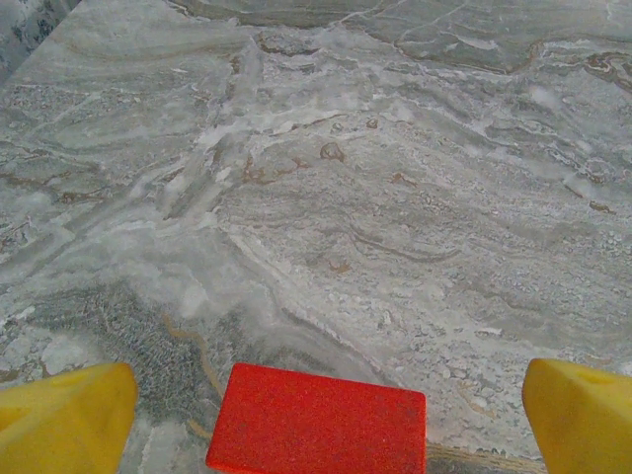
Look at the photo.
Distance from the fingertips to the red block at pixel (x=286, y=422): 2.8 cm.
